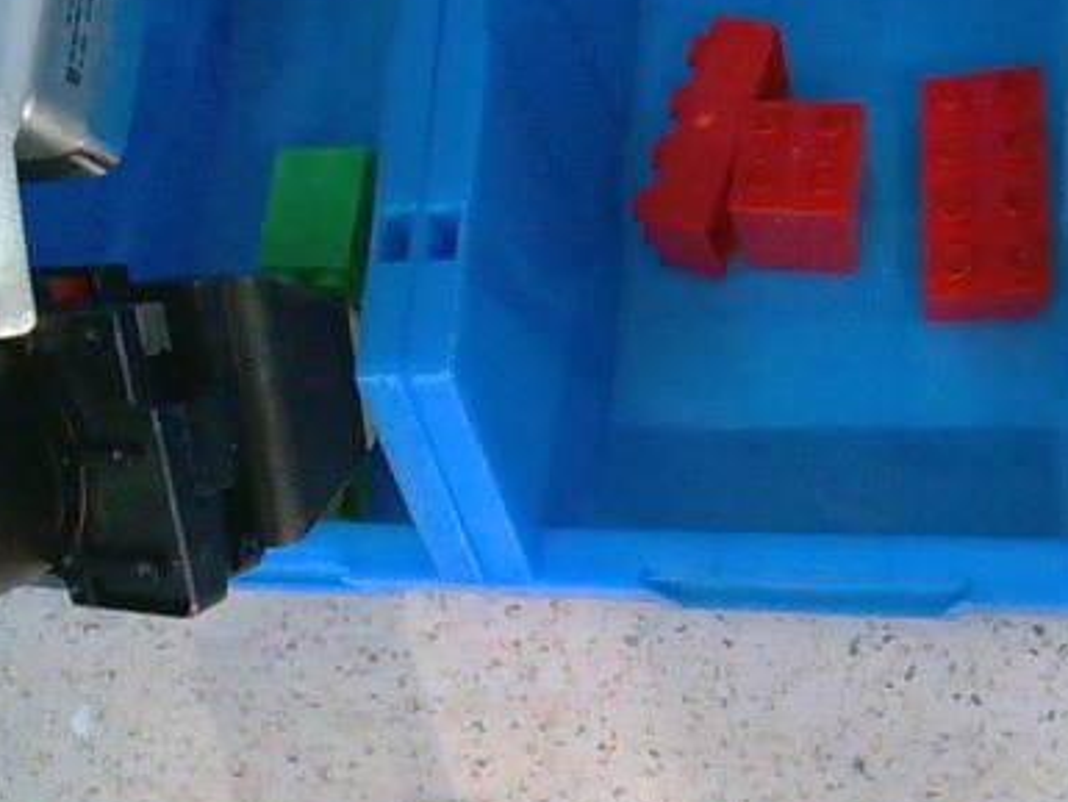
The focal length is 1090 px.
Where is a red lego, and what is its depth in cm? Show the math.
Location: (986, 159)
Edge pixels: (978, 72), (991, 316)
Span in pixels = √((991 - 978)² + (316 - 72)²) = 244 px
Real span ≈ 6.6 cm
Distance = focal length · real span / span in pixels = 1090 · 6.6 / 244 = 29.5 cm
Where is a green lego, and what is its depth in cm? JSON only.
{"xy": [320, 206], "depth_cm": 32.5}
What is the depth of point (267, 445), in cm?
23.2
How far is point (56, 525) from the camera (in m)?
0.21
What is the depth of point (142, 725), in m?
0.36
